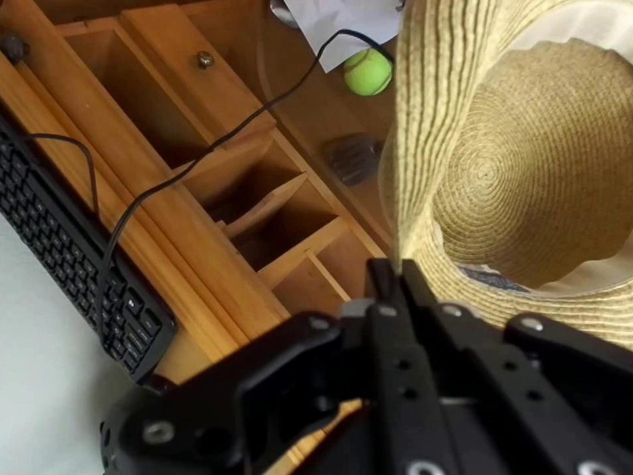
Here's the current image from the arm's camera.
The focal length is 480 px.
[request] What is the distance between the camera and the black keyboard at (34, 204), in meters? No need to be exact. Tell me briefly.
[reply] Roughly 0.44 meters from the viewpoint.
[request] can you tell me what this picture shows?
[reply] a black gripper is at the brim of a straw hat, near a wooden desk with divided compartments, a black keyboard with a cord and a yellow-green ball.
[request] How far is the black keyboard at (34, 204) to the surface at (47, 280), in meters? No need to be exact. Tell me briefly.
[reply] Around 0.21 meters.
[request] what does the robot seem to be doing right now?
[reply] the gripper seems to be picking up or moving a woven straw hat by its brim.
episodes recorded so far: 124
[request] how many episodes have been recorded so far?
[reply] 124 episodes
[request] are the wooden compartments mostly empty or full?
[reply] the wooden compartments look mostly empty.
